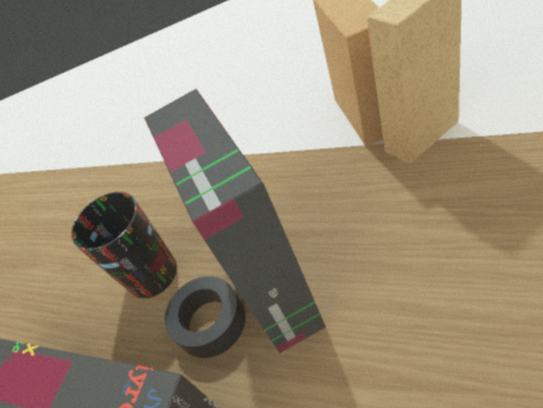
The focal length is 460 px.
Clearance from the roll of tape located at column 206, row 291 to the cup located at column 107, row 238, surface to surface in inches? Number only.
0.9
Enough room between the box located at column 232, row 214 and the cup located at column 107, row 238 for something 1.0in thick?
Yes.
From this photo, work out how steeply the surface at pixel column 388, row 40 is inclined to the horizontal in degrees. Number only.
90
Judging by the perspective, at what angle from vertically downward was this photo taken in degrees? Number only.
44
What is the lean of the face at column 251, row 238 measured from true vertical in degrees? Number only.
0
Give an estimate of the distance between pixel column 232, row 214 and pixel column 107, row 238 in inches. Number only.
7.3
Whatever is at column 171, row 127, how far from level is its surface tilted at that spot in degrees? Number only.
0
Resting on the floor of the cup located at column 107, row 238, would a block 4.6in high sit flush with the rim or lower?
No.
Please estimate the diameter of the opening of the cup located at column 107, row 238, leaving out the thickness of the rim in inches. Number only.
1.9
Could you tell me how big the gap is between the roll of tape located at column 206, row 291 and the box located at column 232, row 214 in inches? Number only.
0.3
